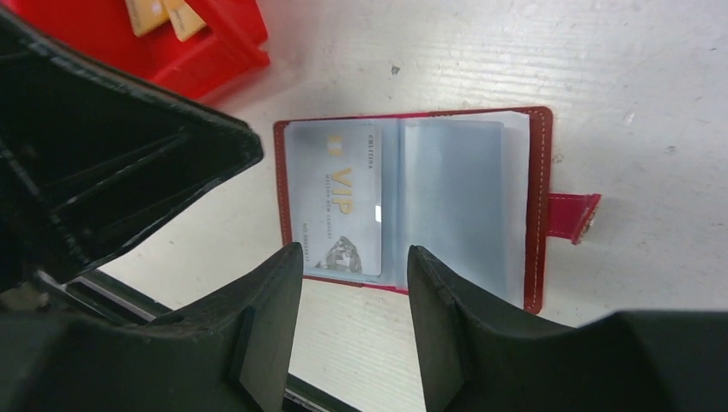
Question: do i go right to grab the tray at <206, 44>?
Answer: No.

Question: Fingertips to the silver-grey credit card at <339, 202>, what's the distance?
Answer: ~79 millimetres.

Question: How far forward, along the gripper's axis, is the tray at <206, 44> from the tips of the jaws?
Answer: ~112 millimetres.

